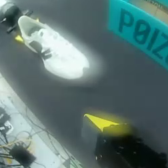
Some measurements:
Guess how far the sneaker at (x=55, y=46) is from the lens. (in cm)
About 40.3 cm.
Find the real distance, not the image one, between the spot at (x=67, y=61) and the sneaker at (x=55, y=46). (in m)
About 0.058 m.
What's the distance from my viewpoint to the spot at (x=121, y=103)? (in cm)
About 41.7 cm.
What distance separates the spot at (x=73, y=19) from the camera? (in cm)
About 53.6 cm.
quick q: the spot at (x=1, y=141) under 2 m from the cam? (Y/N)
Y.
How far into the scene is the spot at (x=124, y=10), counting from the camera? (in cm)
About 37.8 cm.
